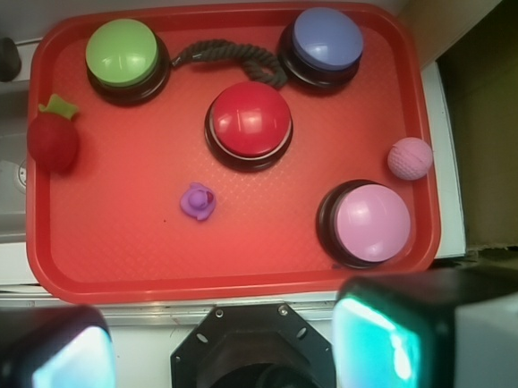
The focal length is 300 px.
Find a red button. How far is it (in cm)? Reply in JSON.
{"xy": [250, 120], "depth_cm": 26.0}
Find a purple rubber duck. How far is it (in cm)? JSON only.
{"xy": [198, 201], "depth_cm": 26.8}
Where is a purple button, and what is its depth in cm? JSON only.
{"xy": [326, 41], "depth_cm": 26.4}
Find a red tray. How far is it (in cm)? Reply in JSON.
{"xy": [133, 260], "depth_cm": 28.4}
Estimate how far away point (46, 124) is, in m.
0.255
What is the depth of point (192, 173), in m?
0.292
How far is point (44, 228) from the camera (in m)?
0.280
